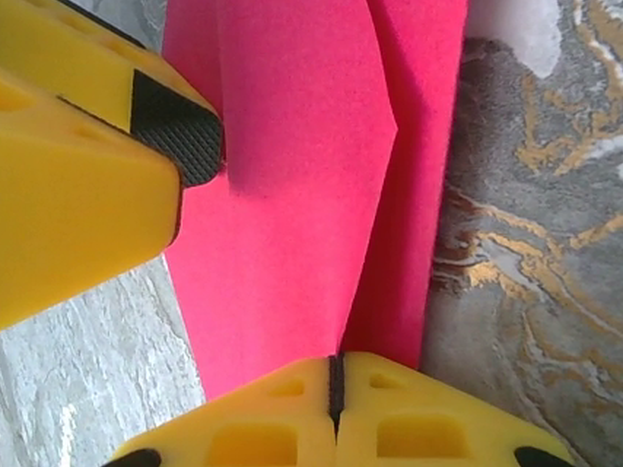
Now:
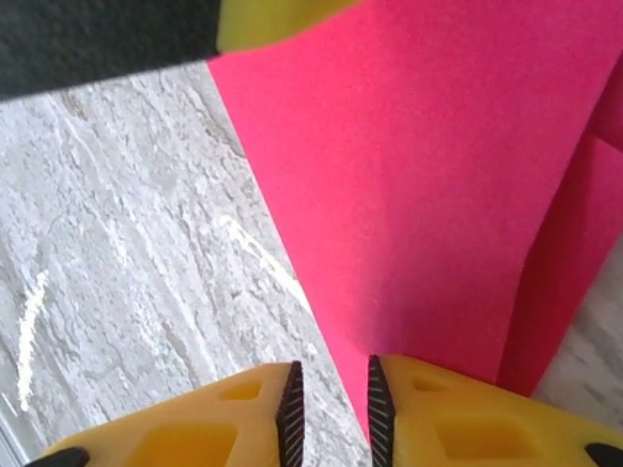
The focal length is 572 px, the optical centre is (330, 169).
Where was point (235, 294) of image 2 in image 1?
hidden
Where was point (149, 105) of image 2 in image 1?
[120, 286]
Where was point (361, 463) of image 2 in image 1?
out of view
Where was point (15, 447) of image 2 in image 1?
out of view
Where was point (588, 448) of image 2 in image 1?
on the gripper
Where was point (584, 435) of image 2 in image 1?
on the gripper
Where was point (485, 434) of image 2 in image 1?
on the gripper
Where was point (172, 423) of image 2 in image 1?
on the gripper
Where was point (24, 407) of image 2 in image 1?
out of view
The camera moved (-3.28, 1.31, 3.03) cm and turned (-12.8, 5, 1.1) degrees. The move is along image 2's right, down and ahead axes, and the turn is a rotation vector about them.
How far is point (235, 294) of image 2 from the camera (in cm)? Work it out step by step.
In image 1: hidden, so can't triangulate
Depth by eye ≈ 12.6 cm
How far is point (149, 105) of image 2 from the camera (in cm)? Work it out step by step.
In image 1: (120, 286)
Lens distortion: small
Without the rotation = (120, 286) rotated by (12.8, -5, -1.1) degrees = (68, 163)
Shift in x = 68 − 149 = -81 px
Pixels from centre = 68 − 330 = -262 px
Depth = (focal length × move right − pixels from centre × move ahead) ÷ shift = (572 × (-3.28) − (-262) × 3.03) ÷ (-81) = (-1876.16 − (-793.86)) ÷ (-81) = -1082.3 ÷ (-81) = 13.4 cm
